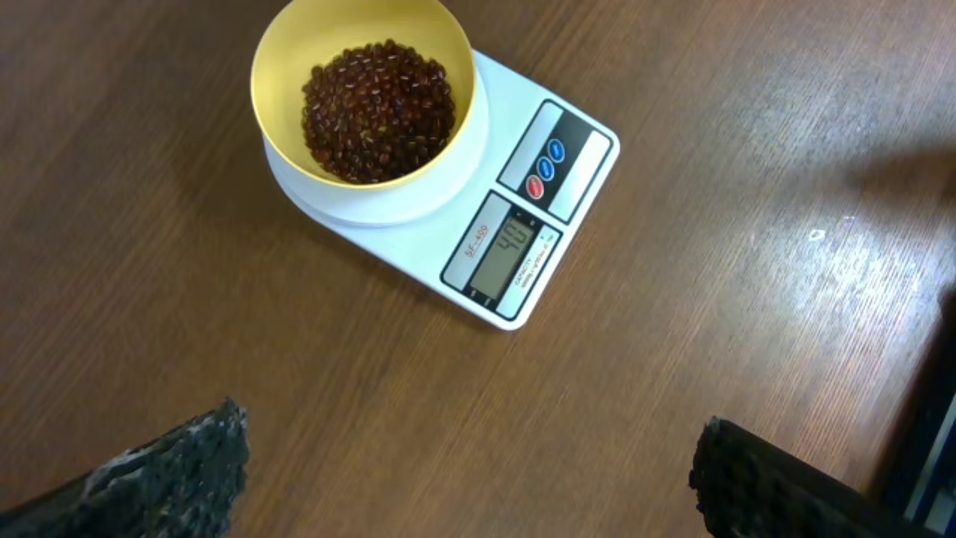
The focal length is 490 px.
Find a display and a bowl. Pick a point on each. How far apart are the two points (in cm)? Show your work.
Display: pixel (513, 239), depth ≈ 31.4 cm
Bowl: pixel (320, 27), depth ≈ 28.1 cm
Difference in the image plane ≈ 16.7 cm
Depth difference = 31.4 - 28.1 = 3.3 cm
Total distance = sqrt(difference in the image plane^2 + depth difference^2) = sqrt(16.7^2 + 3.3^2) = 17.0 cm
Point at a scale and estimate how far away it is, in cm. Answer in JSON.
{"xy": [472, 229], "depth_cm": 31.1}
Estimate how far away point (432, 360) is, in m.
0.321
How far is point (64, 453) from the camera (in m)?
0.310
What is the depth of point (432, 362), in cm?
32.1
